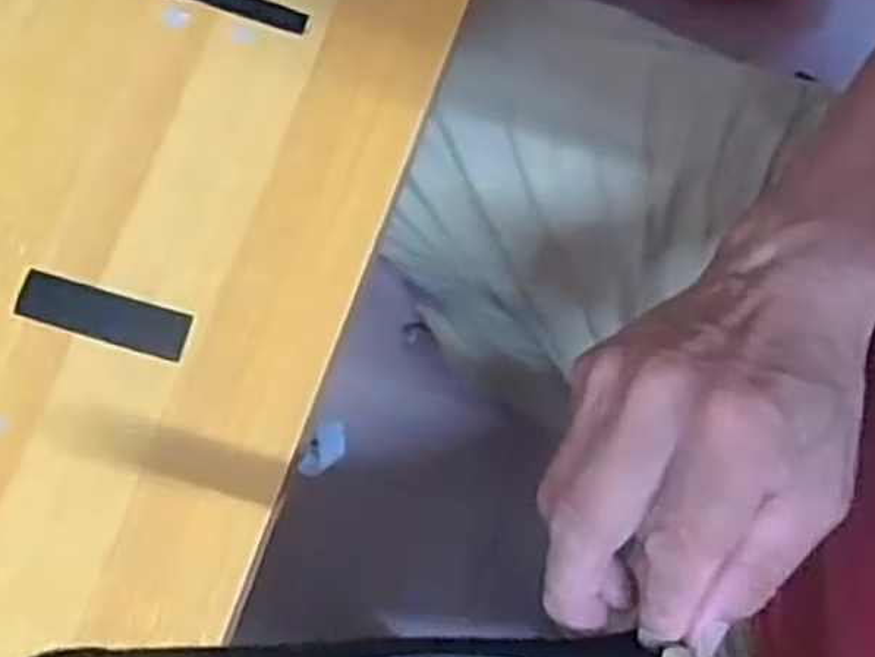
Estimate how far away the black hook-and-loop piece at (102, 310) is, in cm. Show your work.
Endpoints: (19, 291), (186, 340)
True size ≈ 6.8 cm
Size in the image = sqrt((186 - 19)^2 + (340 - 291)^2) = 174 px
Focal length ≈ 1050 px
Depth = focal length * true size / size in the image = 1050 * 6.8 / 174 = 41.0 cm
